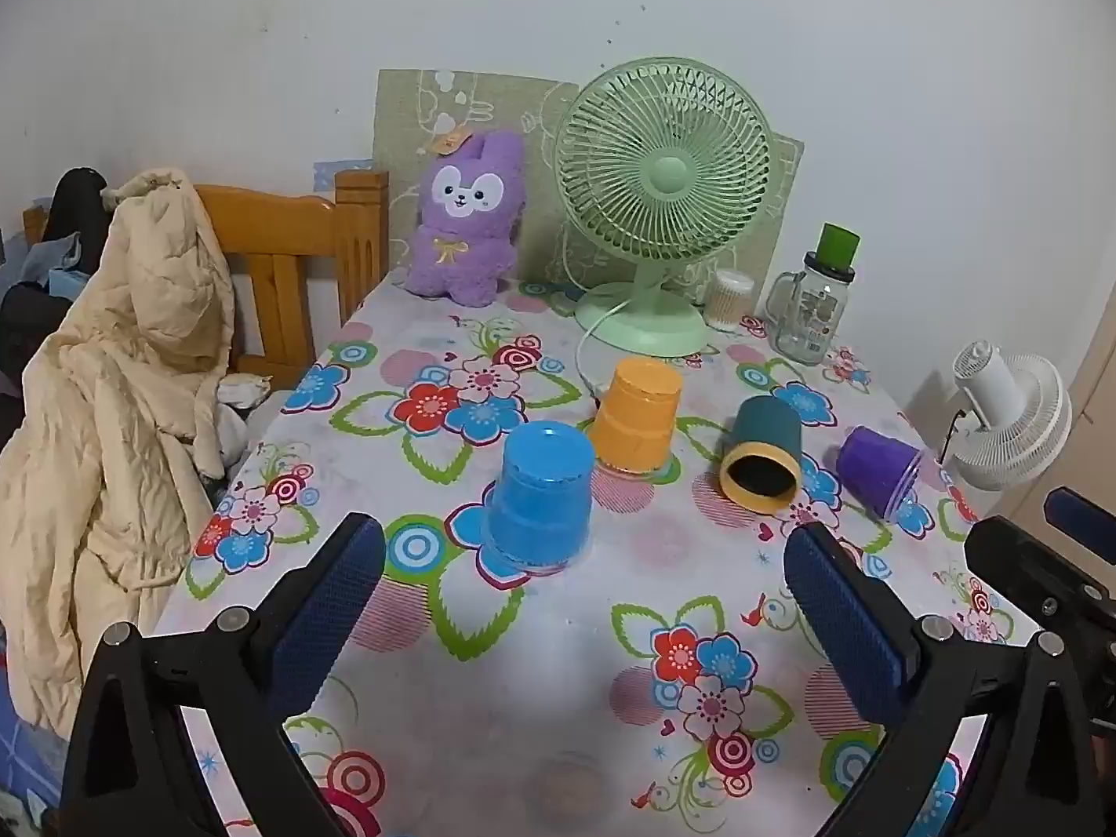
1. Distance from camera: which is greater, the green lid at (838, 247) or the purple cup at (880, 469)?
The green lid is the farther one.
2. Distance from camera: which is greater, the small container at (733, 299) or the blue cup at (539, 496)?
The small container is the farther one.
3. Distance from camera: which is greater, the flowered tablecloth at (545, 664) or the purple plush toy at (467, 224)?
The purple plush toy is the farther one.
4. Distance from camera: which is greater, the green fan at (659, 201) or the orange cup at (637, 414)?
The green fan is the farther one.
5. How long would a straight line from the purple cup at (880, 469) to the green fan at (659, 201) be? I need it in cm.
Approximately 31.9 cm.
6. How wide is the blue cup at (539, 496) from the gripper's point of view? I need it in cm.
I'd estimate 6.3 cm.
